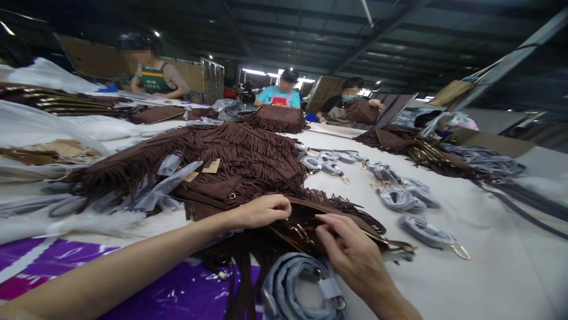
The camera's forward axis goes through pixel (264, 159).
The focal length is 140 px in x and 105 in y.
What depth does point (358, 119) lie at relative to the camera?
1163mm

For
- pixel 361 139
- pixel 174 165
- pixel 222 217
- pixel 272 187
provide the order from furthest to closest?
pixel 361 139 → pixel 272 187 → pixel 174 165 → pixel 222 217

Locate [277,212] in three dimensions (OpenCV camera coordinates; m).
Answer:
(0.024, 0.127, 0.250)

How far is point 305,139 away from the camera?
92.5cm

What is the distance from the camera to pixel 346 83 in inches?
56.57

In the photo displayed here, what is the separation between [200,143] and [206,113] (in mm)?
763

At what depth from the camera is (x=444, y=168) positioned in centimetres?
80.0

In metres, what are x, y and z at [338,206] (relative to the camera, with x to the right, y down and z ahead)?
(0.227, 0.190, 0.422)

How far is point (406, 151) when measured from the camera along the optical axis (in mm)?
981

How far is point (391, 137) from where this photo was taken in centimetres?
106.7

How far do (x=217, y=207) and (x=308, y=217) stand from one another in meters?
0.219

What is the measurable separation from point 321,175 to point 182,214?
0.496 m

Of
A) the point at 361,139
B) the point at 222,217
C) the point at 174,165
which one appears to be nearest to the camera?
the point at 222,217

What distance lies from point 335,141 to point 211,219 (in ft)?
3.473

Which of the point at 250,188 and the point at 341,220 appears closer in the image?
the point at 341,220

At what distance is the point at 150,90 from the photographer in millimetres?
1517

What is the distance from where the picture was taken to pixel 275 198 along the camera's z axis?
10.65 inches

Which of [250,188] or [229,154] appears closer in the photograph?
[250,188]

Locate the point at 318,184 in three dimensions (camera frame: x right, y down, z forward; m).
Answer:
(0.201, 0.123, 0.511)

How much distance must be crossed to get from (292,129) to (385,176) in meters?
0.648

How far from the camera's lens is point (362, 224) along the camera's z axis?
0.288 m

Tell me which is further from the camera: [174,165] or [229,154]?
[229,154]

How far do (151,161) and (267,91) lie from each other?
5.579ft
